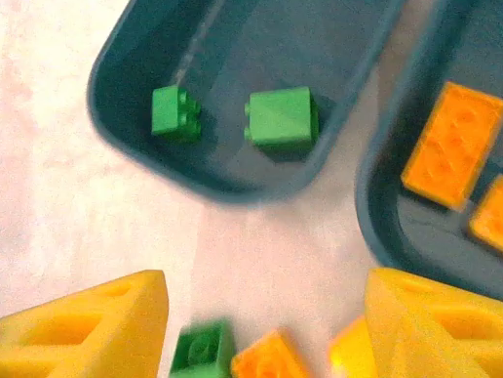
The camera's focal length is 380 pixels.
Q1. Which word wrongly describes where the yellow brick @ <448, 158> is relative to the green brick @ <206, 346>, left or right?
A1. left

Q2. To crop the yellow brick @ <448, 158> out of the photo while keeping the green brick @ <206, 346>, which edge should you trim from: bottom or top?
A2. top

Q3. If the photo is rotated 90 degrees clockwise, which ends up farther right: the green brick @ <206, 346> or the green block @ <284, 124>?
A3. the green block

Q4. If the picture were rotated 90 degrees to the right, would the green block @ <284, 124> sit above or below the yellow brick @ <448, 158>?
A4. above

